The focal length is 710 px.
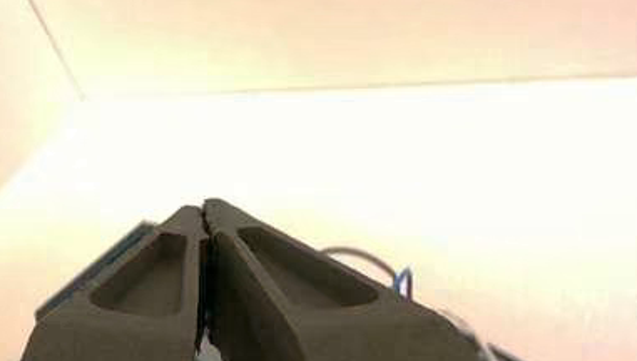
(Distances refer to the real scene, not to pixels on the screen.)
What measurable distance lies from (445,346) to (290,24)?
2.345 feet

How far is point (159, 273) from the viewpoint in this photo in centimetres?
10.0

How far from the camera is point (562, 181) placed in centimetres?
62.0

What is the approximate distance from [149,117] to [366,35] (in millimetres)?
339

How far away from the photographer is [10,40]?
89.9 centimetres

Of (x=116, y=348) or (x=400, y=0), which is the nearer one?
(x=116, y=348)

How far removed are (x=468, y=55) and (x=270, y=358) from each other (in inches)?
25.97

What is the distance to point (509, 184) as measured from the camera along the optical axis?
2.077ft

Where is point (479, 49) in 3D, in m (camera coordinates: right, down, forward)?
(0.148, -0.127, 0.714)

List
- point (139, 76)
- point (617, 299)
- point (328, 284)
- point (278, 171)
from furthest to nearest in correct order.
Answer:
point (139, 76)
point (278, 171)
point (617, 299)
point (328, 284)

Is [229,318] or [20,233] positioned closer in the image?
[229,318]

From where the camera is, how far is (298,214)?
68.7cm

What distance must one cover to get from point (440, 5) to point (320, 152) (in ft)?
0.610

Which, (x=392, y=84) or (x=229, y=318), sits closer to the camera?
(x=229, y=318)

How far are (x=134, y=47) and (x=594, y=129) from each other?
0.534m

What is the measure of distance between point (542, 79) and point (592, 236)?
0.650 feet

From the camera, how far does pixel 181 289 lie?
0.312ft

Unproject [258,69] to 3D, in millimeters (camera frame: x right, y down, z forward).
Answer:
(-71, -131, 836)

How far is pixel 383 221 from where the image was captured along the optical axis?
2.118 feet

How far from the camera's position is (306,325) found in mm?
88

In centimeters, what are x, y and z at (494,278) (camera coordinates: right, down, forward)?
(12.2, 6.9, 56.7)

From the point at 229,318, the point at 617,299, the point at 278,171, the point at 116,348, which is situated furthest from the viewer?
the point at 278,171

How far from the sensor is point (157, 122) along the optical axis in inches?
36.12
